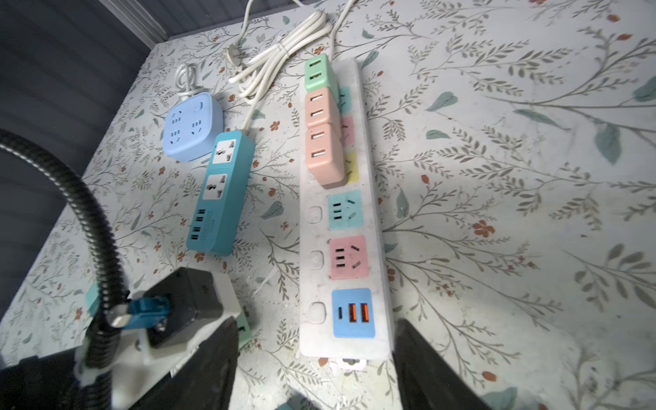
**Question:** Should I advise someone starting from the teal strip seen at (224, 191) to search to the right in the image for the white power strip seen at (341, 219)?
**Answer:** yes

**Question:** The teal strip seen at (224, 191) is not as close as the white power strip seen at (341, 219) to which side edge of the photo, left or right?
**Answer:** right

